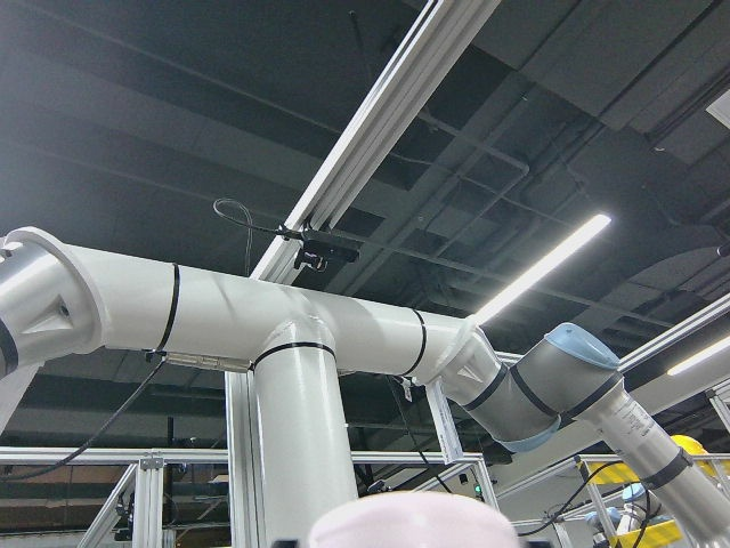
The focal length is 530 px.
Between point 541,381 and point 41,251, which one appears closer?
point 41,251

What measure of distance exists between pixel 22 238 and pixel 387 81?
0.472 m

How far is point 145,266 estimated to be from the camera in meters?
0.686

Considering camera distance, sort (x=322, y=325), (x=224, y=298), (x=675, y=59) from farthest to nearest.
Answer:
(x=675, y=59), (x=322, y=325), (x=224, y=298)

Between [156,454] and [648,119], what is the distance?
377.2 centimetres

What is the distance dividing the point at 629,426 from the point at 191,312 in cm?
70.2

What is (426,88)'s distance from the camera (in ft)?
2.123

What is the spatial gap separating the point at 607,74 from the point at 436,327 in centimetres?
269.8

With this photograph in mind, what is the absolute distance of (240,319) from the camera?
725 millimetres

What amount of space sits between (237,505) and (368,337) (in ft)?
1.043

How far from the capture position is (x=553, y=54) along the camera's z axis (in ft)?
9.119

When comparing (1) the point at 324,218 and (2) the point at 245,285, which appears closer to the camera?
(2) the point at 245,285

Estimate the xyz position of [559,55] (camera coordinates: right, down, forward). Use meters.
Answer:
(1.024, -1.150, 2.795)

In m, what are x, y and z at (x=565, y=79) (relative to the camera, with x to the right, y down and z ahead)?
(1.105, -1.072, 2.929)

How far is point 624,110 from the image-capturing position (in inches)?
136.87

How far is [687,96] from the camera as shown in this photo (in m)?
3.587

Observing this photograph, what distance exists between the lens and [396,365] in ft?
2.903

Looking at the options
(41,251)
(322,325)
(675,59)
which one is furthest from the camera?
(675,59)

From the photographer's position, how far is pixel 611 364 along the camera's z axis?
2.873ft

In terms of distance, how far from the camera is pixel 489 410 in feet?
3.087

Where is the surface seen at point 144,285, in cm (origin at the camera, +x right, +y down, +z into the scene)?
(-28.1, 1.7, 66.7)

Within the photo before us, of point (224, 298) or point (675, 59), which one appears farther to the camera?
point (675, 59)

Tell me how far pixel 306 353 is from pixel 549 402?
439 millimetres
